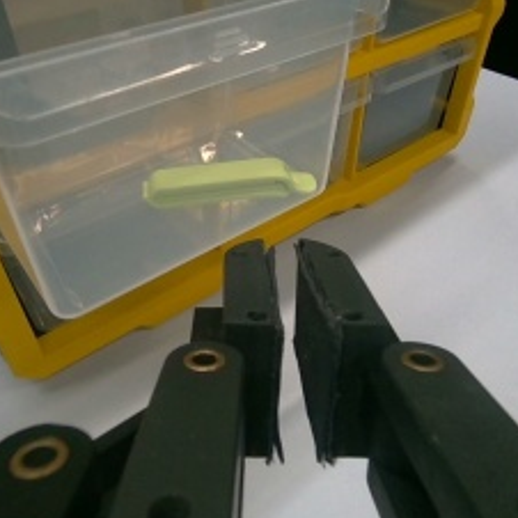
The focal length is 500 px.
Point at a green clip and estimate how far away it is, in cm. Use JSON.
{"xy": [250, 179], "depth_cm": 16.5}
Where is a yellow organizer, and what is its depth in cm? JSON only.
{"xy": [416, 60], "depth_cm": 33.6}
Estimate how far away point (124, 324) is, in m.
0.282
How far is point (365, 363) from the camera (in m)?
0.078
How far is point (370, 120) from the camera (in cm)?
35.2
